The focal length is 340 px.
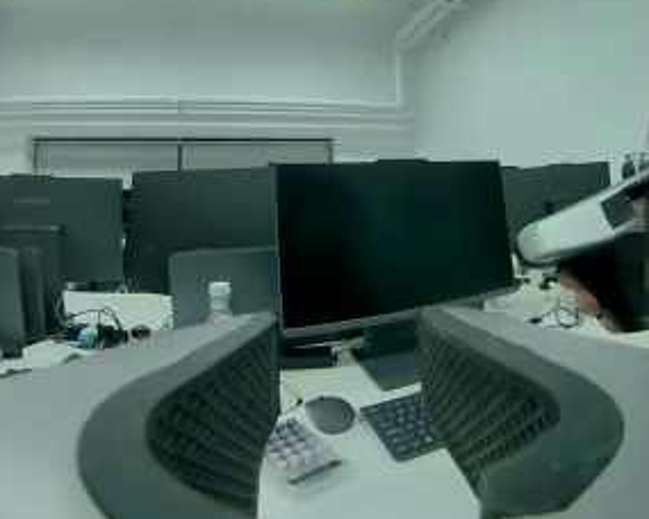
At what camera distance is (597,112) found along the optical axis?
1670mm

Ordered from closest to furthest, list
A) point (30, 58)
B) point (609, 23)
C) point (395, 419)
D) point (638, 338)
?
point (395, 419) < point (638, 338) < point (609, 23) < point (30, 58)

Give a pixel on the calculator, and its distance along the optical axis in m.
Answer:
(297,447), 0.479 m

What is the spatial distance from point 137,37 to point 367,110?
2628mm

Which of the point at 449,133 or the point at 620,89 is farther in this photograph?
the point at 449,133

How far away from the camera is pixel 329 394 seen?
667 mm

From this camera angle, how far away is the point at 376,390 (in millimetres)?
666

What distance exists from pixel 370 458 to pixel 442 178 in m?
0.533

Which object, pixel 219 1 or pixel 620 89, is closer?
pixel 620 89

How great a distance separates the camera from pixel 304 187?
63.1cm

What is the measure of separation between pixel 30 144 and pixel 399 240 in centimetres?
418.6

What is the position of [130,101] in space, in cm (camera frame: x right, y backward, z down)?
(-184.2, -273.7, -135.6)

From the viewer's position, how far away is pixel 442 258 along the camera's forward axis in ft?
2.335

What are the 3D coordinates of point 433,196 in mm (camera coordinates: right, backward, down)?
(230, -695, -124)

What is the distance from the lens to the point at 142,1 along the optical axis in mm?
2690

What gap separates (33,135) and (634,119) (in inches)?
205.80

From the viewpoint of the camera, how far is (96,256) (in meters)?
0.978

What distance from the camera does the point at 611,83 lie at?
151.6 cm
